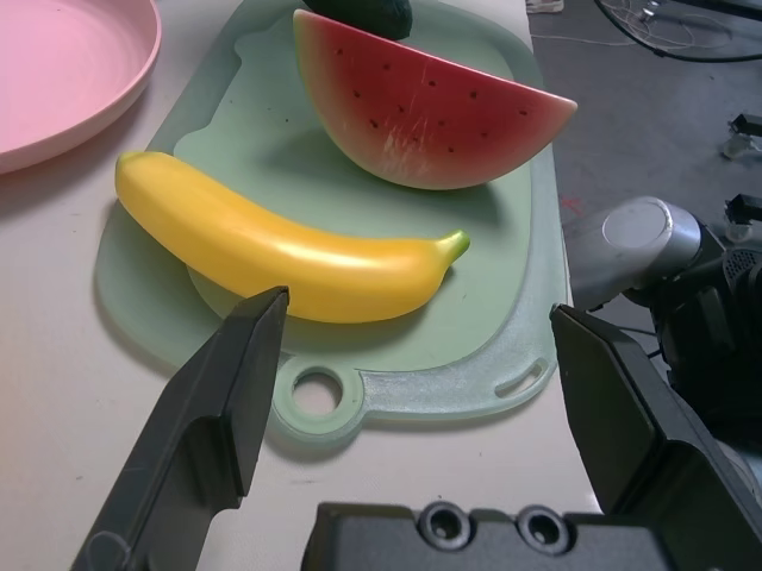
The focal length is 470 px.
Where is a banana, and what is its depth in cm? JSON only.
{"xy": [285, 256], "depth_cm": 17.4}
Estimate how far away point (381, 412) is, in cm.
17.9
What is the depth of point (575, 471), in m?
0.179
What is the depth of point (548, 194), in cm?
26.5
